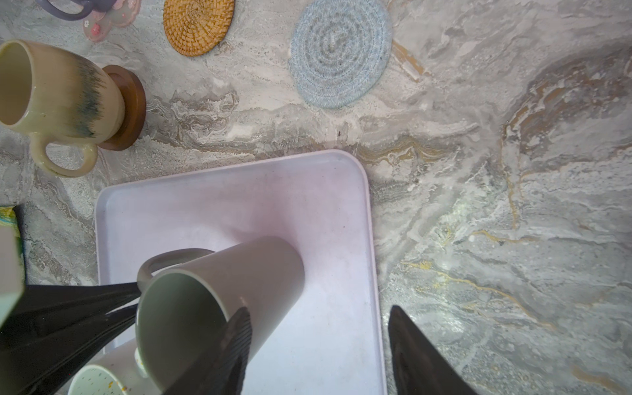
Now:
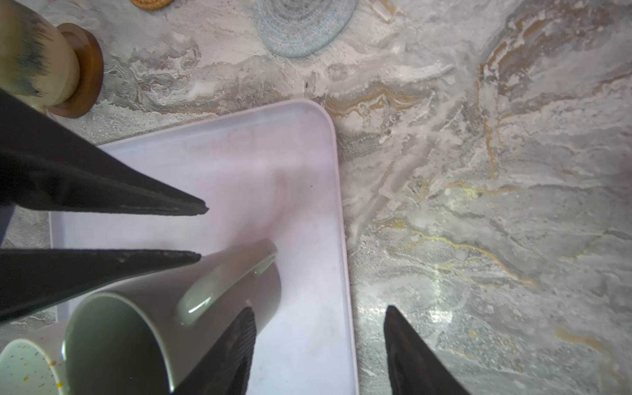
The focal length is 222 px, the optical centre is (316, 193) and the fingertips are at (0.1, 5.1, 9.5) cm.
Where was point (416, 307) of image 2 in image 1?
[441, 342]
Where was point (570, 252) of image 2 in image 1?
[587, 300]
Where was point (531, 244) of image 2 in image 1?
[549, 291]
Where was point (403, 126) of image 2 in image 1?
[430, 176]
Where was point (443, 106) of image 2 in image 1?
[468, 161]
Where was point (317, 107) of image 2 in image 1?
[349, 156]
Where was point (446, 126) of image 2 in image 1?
[471, 179]
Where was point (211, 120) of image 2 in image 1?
[249, 163]
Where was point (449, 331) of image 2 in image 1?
[472, 365]
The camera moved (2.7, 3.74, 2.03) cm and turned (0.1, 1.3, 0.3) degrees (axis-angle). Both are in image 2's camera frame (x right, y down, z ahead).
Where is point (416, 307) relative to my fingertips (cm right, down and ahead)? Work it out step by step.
Match in image 1: (441, 342)
Lens distortion: small, but non-square pixels can throw off triangulation
Estimated depth ≈ 18.0 cm
Right of the camera ≈ 8.1 cm
Down from the camera ≈ 8.6 cm
Offset = (right, down, depth) - fingertips = (8.1, 8.6, 18.0) - (0.1, 5.1, 9.5) = (8.0, 3.5, 8.5) cm
If I closed now, would that point be between the fingertips? no
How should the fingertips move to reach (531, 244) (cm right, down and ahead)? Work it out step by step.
Match in image 1: (549, 291)
Lens distortion: small, but non-square pixels can throw off triangulation
Estimated depth ≈ 15.9 cm
Right of the camera ≈ 15.4 cm
Down from the camera ≈ 3.4 cm
Offset = (right, down, depth) - fingertips = (15.4, 3.4, 15.9) - (0.1, 5.1, 9.5) = (15.3, -1.7, 6.4) cm
If I closed now, would that point be between the fingertips? no
